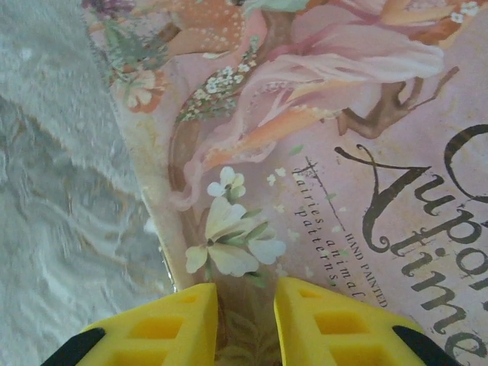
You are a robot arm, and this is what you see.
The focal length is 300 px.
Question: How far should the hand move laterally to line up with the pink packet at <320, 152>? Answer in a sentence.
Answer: Compared with the fingertips, the pink packet at <320, 152> sits off to the side by 25 millimetres right.

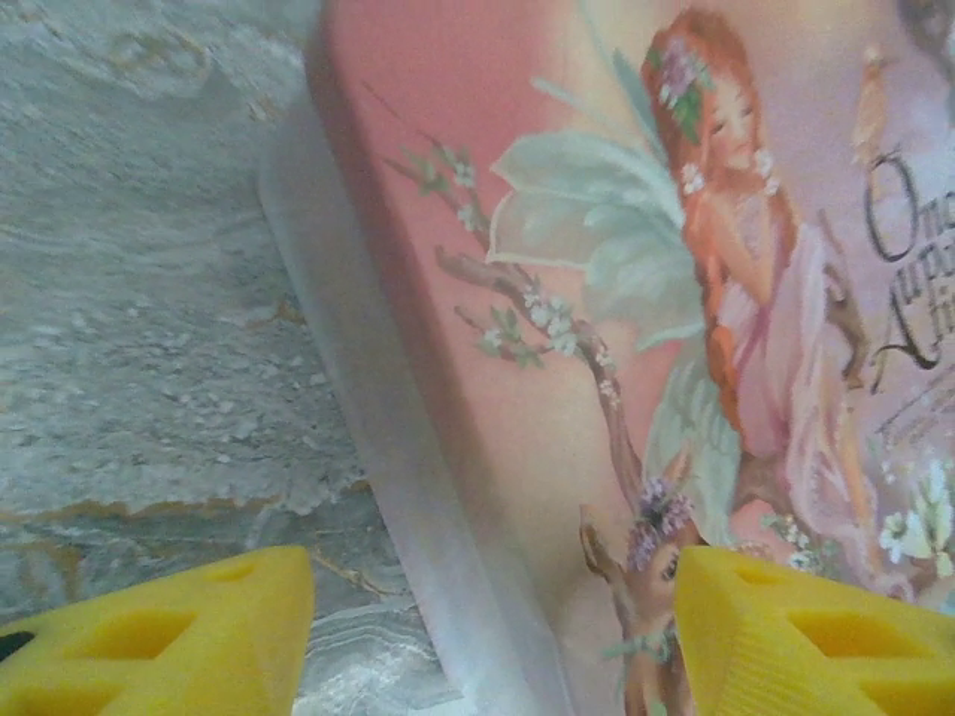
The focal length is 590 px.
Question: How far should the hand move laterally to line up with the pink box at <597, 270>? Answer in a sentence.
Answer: Compared with the fingertips, the pink box at <597, 270> sits off to the side by 19 millimetres right.

